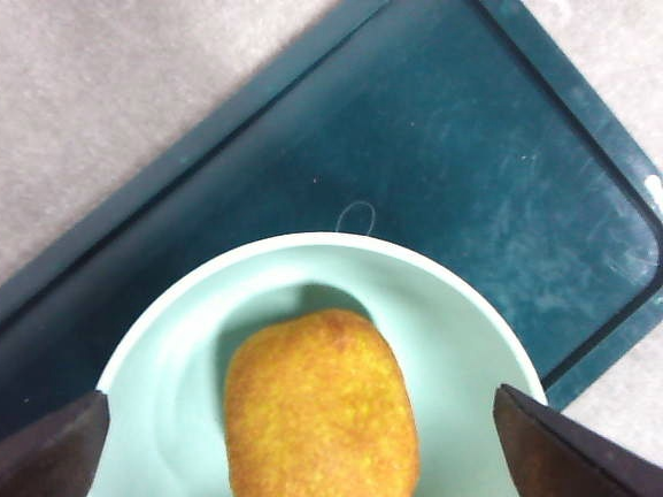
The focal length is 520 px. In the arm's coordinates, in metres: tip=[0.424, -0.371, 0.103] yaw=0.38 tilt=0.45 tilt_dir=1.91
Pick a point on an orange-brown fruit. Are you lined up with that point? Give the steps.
Orange-brown fruit: at (322, 426)
Where the gripper would land: (306, 389)
Error right in the picture ≈ 0.004 m
Error up in the picture ≈ -0.010 m
Picture right, in the arm's axes = (cos(yaw), sin(yaw)) = (cos(0.38), sin(0.38)) = (0.929, 0.371)
Picture up, in the arm's axes = (-sin(yaw), cos(yaw)) = (-0.371, 0.929)
Move = error right * picture right + error up * picture up = 0.004 * (0.929, 0.371) + (-0.010) * (-0.371, 0.929) = (0.007, -0.008) m
New position = tip + move = (0.424, -0.371) + (0.007, -0.008) = (0.431, -0.379) m
Length of the move = sqrt(0.007^2 + (-0.008)^2) = 0.011 m
Lined up (within 0.02 m)? 0.011 < 0.02, so yes
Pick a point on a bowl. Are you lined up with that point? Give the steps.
Bowl: at (157, 380)
Where the gripper would land: (306, 389)
Error right in the picture ≈ -0.047 m
Error up in the picture ≈ 0.001 m
Picture right, in the arm's axes = (cos(yaw), sin(yaw)) = (cos(0.38), sin(0.38)) = (0.929, 0.371)
Picture up, in the arm's axes = (-sin(yaw), cos(yaw)) = (-0.371, 0.929)
Move = error right * picture right + error up * picture up = -0.047 * (0.929, 0.371) + 0.001 * (-0.371, 0.929) = (-0.044, -0.017) m
New position = tip + move = (0.424, -0.371) + (-0.044, -0.017) = (0.380, -0.388) m
Length of the move = sqrt((-0.044)^2 + (-0.017)^2) = 0.047 m
Lined up (within 0.02 m)? 0.047 >= 0.02, so no
